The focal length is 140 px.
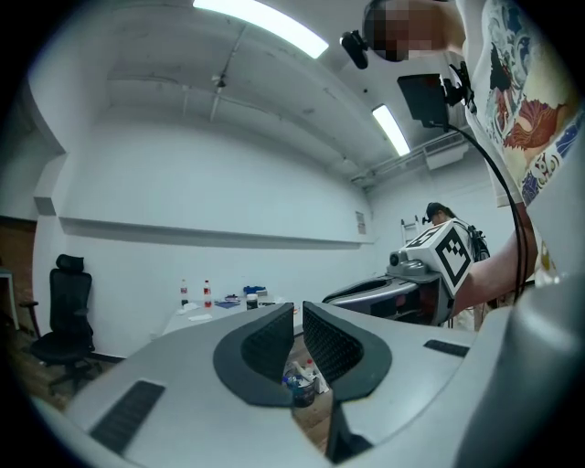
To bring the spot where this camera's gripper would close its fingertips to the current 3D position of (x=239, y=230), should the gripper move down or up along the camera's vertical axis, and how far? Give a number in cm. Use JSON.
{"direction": "up", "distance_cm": 9.0}

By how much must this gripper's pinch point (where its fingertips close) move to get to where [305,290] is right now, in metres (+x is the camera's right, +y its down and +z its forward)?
(0.120, 0.815, 1.935)

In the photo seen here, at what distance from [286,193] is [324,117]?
1.442m

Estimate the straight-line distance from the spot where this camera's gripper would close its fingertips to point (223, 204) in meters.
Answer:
1.634

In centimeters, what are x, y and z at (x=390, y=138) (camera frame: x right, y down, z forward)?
(141.9, -145.8, 162.5)

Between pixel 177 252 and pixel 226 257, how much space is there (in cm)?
53.7

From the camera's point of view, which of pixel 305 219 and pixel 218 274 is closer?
pixel 218 274

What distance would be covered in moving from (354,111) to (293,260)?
8.262 feet

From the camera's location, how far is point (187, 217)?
3.947 ft

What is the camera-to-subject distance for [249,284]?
1.590 m

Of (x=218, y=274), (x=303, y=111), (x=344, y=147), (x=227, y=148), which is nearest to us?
(x=218, y=274)

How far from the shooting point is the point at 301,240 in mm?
2175

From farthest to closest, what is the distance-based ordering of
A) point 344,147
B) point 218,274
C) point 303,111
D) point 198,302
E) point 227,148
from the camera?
1. point 344,147
2. point 303,111
3. point 227,148
4. point 218,274
5. point 198,302

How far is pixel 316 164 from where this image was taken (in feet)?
8.395

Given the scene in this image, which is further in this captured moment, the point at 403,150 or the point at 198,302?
the point at 403,150

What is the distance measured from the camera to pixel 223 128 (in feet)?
5.116

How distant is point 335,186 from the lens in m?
2.774

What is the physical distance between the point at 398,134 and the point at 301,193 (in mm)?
1785

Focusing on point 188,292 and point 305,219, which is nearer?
point 188,292

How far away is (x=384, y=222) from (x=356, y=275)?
5.310 ft

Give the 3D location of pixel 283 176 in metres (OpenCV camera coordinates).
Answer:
(-0.209, -0.880, 2.031)

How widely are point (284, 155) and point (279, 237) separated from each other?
1380 mm

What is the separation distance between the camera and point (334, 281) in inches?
96.23

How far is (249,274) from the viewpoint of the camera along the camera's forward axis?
1617 mm

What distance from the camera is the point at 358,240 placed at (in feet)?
9.623

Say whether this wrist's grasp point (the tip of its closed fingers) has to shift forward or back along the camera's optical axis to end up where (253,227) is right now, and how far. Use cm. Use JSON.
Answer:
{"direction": "forward", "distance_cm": 150.5}

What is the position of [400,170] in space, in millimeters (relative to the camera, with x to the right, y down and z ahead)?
(2620, -1617, 2859)
